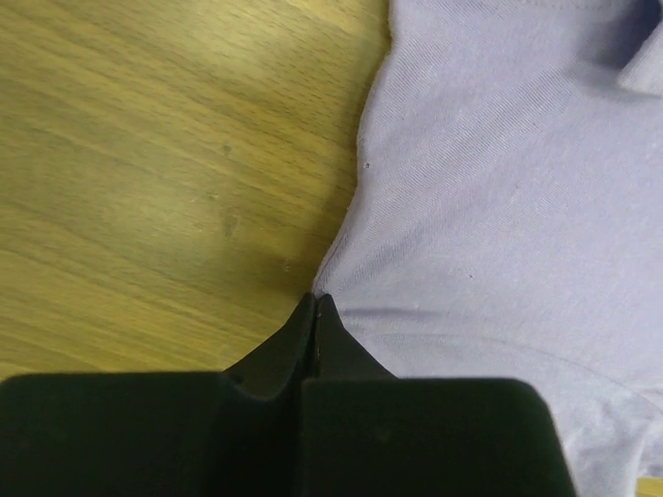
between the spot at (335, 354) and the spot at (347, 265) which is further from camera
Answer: spot at (347, 265)
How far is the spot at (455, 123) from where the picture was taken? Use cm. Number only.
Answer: 14.0
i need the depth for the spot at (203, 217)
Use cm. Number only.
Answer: 14.5
